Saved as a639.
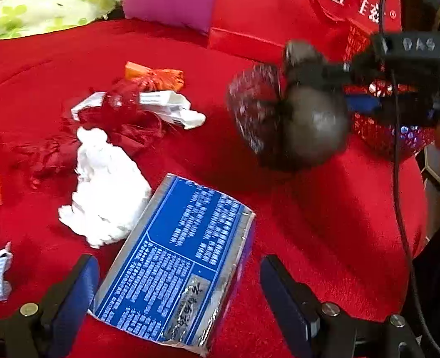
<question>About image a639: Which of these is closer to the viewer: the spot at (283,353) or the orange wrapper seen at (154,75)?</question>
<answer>the spot at (283,353)</answer>
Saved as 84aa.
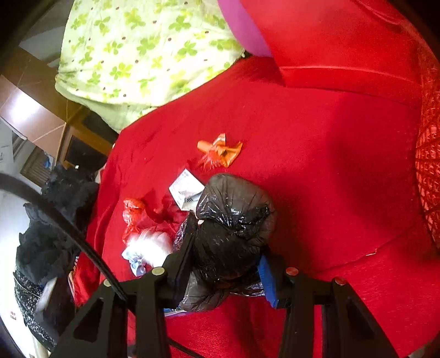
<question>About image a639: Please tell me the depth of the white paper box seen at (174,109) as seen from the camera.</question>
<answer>8.3 inches</answer>
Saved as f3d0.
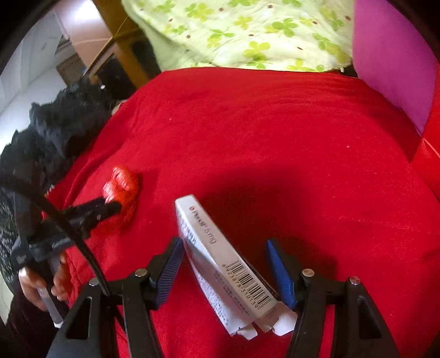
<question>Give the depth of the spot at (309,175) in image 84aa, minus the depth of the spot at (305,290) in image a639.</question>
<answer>3.0 inches</answer>
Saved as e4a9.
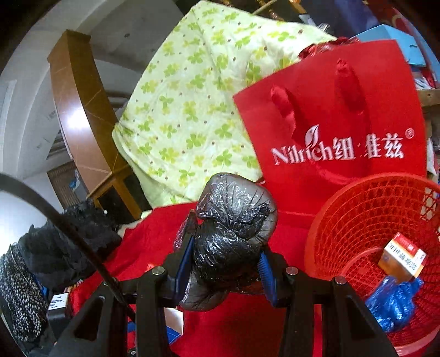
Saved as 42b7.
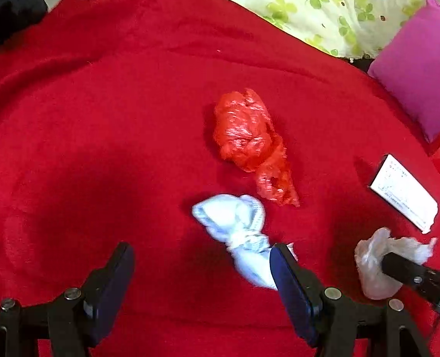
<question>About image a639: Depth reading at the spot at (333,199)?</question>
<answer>8.9 inches</answer>
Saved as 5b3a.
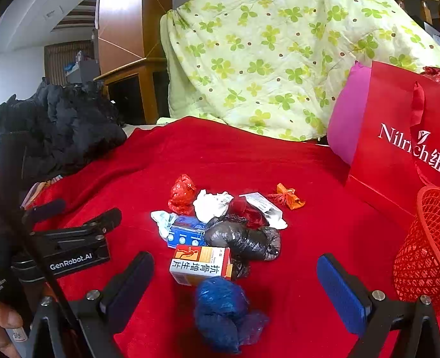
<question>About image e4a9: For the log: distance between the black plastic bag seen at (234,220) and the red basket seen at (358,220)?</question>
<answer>8.9 inches</answer>
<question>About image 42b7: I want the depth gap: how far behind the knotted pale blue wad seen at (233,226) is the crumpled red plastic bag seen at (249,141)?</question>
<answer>1.4 inches</answer>
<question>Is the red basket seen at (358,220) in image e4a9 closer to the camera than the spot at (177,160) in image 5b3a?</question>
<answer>yep</answer>
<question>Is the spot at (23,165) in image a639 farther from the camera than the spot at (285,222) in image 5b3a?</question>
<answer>nope</answer>
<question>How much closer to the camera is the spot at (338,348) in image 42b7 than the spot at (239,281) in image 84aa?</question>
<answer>2.0 inches</answer>
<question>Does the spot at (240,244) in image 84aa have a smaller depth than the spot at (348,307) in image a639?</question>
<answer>yep</answer>
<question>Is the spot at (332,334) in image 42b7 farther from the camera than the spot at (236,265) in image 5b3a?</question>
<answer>nope</answer>
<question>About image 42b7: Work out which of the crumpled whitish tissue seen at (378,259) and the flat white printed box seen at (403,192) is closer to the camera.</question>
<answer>the crumpled whitish tissue</answer>
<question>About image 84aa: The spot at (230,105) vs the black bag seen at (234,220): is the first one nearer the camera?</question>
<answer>nope</answer>
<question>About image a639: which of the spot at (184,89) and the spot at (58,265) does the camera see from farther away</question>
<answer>the spot at (184,89)</answer>
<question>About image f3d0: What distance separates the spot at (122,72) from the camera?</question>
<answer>23.9 inches</answer>
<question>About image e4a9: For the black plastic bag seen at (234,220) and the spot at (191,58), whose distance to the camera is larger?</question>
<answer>the spot at (191,58)</answer>
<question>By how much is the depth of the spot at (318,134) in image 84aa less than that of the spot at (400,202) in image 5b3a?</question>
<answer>5.3 inches</answer>
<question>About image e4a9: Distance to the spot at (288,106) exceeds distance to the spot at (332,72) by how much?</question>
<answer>3.1 inches</answer>
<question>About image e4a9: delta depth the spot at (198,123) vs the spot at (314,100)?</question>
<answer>30.3 inches</answer>
